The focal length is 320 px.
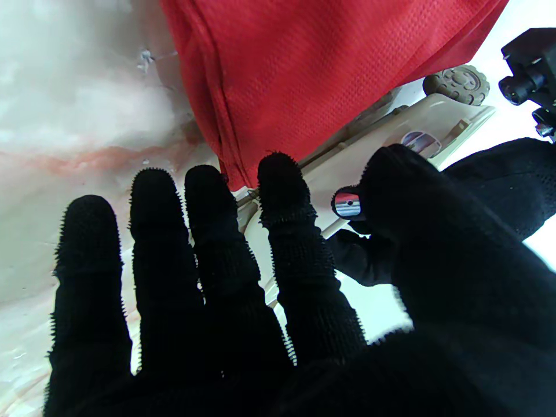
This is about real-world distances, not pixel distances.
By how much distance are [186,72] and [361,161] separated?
0.607 feet

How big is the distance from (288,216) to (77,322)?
7.2cm

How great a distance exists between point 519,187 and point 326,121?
12.9 centimetres

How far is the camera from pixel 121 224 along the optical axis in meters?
0.165

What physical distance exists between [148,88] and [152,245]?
6.0 centimetres

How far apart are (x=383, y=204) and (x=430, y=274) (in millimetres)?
20

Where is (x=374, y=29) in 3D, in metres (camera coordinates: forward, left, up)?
(0.110, -0.032, 0.060)

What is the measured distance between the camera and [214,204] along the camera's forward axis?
0.106 metres

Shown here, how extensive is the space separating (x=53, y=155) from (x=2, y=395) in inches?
10.62

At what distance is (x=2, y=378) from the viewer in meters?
0.215

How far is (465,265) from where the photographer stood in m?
0.064

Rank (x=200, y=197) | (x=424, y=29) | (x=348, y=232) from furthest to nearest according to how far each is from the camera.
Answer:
(x=348, y=232)
(x=424, y=29)
(x=200, y=197)

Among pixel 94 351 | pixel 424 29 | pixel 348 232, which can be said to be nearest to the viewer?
pixel 94 351

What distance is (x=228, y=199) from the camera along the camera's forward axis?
110 millimetres

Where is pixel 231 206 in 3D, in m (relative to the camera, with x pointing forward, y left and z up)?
(0.109, 0.017, 0.001)

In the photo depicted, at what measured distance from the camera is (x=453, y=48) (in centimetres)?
20.4

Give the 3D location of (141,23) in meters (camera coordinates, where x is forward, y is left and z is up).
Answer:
(0.093, 0.042, 0.057)

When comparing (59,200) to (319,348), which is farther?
(59,200)

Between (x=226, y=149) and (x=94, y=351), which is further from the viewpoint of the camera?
(x=226, y=149)

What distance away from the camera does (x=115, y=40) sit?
9.1 cm

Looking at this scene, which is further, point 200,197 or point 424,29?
point 424,29

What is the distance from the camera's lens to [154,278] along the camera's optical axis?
91 mm

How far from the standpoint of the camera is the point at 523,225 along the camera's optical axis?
19.7cm
